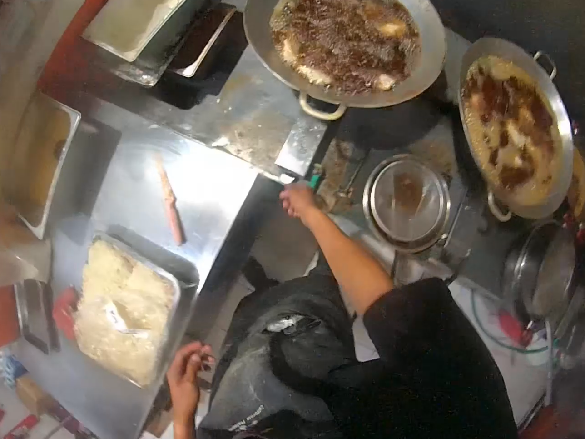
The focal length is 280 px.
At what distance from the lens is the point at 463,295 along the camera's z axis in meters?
1.38

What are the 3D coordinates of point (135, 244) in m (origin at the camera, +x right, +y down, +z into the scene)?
(-0.382, 0.063, 0.608)

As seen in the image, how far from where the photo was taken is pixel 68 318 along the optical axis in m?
0.64

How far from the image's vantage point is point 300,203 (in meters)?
0.61

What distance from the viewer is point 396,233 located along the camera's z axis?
710 mm

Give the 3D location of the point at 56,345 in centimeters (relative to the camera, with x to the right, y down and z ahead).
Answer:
(-81.0, 44.8, 63.8)

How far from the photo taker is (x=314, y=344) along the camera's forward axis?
470 millimetres

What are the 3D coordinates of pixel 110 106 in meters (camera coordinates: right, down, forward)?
(-0.502, -0.317, 0.616)

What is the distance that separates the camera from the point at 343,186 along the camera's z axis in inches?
30.25

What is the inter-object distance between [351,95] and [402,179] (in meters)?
0.29

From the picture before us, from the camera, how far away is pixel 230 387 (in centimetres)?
41.6

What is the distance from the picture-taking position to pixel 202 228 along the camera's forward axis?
0.60m

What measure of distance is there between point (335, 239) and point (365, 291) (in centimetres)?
12.2

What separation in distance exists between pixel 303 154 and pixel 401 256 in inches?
14.86

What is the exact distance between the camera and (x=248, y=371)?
1.375ft
